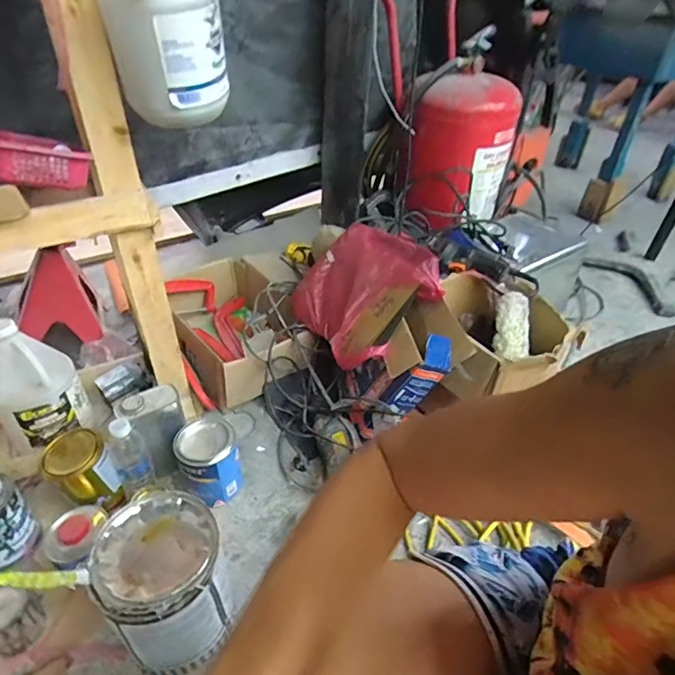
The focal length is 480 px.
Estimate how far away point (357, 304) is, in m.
0.972
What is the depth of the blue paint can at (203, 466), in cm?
88.4
